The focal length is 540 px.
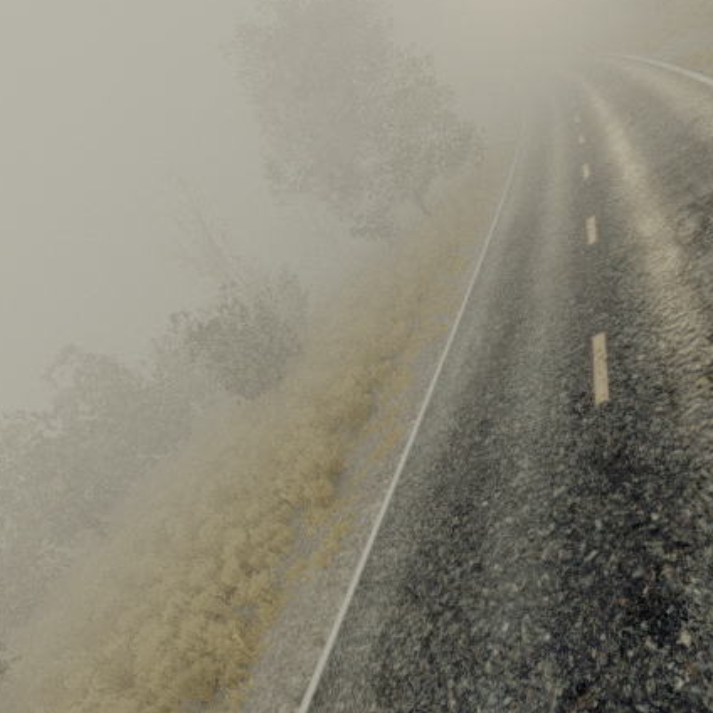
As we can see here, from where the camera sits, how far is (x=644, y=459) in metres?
4.68

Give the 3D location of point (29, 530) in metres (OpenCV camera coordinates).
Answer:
(-11.69, 6.22, 21.58)

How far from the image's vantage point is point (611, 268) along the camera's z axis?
8.20 meters

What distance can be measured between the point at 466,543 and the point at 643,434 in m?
2.16

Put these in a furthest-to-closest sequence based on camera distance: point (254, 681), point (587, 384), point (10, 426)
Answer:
point (10, 426) → point (254, 681) → point (587, 384)

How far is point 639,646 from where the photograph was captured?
3.51 m

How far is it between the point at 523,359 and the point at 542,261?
3776 mm

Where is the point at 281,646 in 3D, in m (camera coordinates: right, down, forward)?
(-0.93, 3.80, 7.53)

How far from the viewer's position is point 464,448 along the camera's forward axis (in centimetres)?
739

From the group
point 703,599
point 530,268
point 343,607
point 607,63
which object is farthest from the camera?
point 607,63

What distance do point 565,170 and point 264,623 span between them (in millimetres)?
14619

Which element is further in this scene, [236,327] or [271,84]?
[271,84]

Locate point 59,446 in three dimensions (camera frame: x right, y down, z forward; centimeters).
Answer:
(-1175, 351, 2355)

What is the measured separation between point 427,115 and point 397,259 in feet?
25.5

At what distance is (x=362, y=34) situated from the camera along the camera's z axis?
27.5 meters

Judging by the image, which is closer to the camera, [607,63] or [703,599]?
[703,599]

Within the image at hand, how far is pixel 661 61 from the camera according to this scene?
19.6 meters

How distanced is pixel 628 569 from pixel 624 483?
0.88 metres

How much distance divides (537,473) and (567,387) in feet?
4.53

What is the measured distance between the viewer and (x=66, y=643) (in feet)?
50.4

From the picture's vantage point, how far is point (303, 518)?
10410 millimetres

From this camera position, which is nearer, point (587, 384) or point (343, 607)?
point (587, 384)

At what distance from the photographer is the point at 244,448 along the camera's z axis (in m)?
18.1
